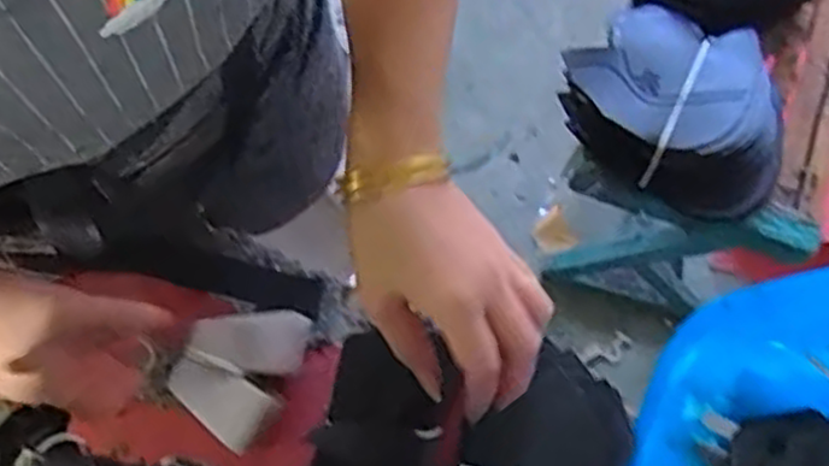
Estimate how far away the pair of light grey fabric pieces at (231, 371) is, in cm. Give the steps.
Edges: (292, 311), (223, 446)
Physical size ≈ 8.8 cm
Size in the image = √((292 - 223)² + (446 - 311)²) = 152 px
Focal length ≈ 840 px
Distance = focal length · physical size / size in the image = 840 · 8.8 / 152 = 48.6 cm
